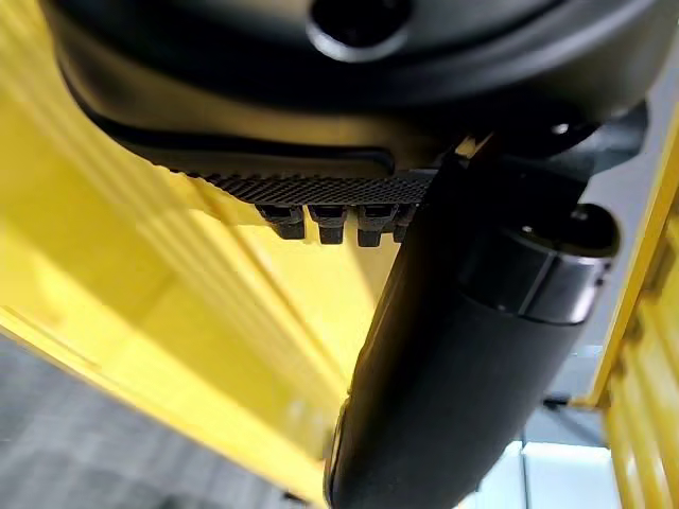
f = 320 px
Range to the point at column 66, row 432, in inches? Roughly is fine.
22 inches from the camera.
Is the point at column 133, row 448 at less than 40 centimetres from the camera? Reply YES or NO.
NO
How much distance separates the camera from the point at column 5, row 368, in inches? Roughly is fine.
20 inches, roughly.
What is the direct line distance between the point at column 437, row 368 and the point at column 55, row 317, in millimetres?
Around 534 millimetres, point to point.
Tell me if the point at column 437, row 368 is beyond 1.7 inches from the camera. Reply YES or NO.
YES
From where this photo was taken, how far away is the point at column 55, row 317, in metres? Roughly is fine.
0.41 metres.
